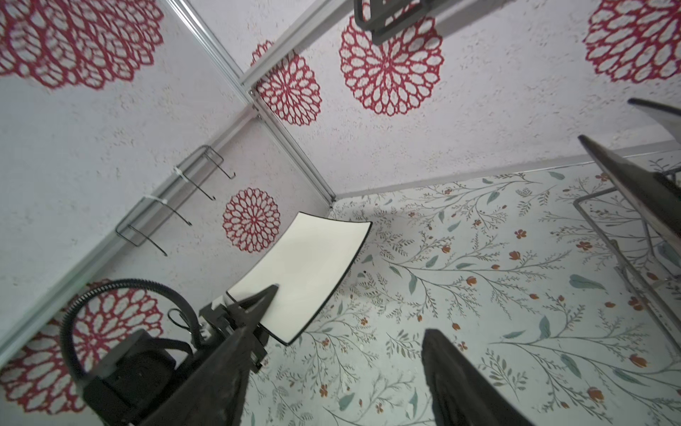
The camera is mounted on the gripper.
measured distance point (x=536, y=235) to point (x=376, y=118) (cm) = 38.5
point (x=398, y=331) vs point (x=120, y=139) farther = point (x=120, y=139)
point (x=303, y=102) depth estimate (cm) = 63.4
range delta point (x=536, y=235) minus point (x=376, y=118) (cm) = -20.0
